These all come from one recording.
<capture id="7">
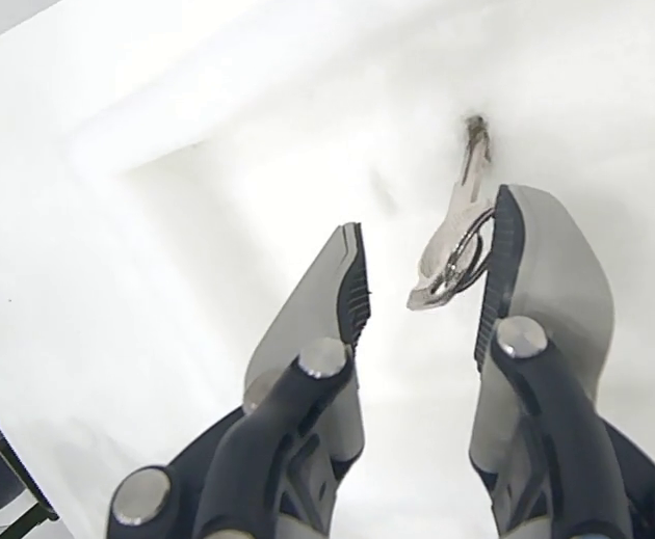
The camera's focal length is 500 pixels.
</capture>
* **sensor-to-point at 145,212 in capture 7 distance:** 0.251 meters
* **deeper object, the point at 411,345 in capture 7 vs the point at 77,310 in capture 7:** the point at 77,310 in capture 7
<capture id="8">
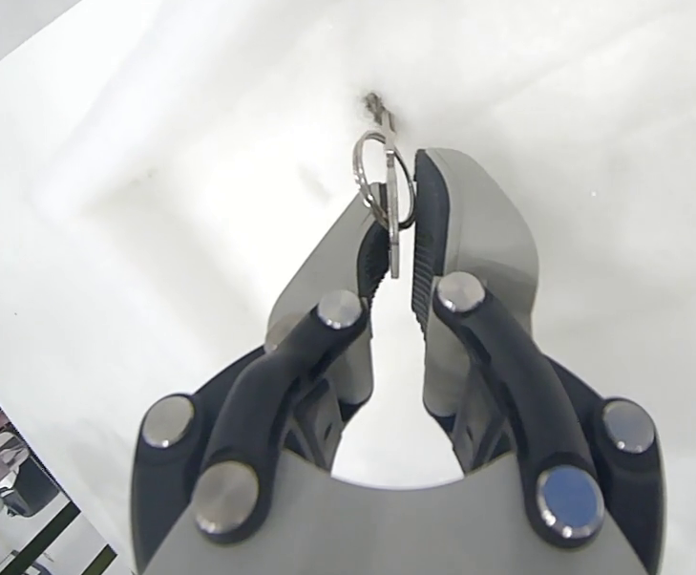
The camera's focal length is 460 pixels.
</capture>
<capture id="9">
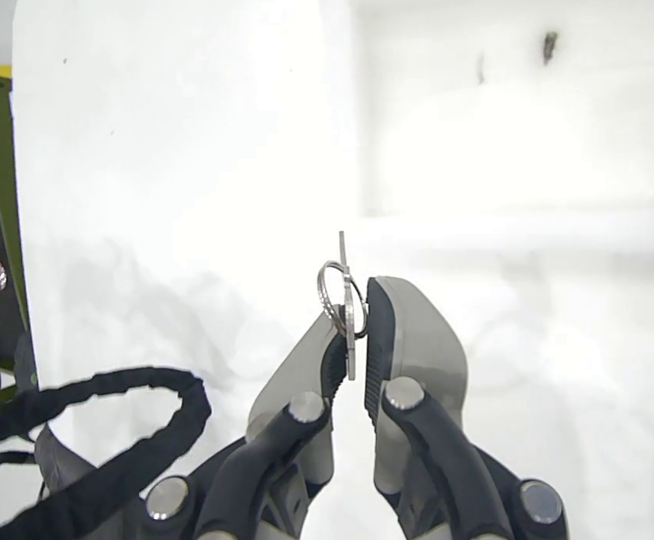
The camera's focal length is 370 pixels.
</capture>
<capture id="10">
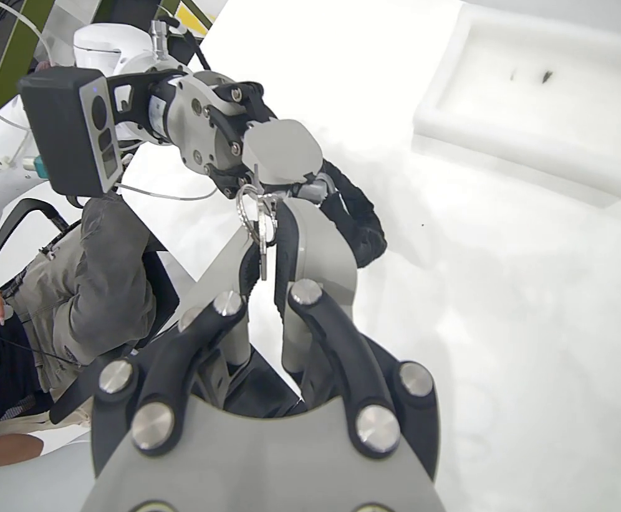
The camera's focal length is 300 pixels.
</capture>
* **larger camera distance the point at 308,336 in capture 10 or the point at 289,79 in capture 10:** the point at 289,79 in capture 10
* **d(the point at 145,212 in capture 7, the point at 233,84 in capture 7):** 0.123 meters
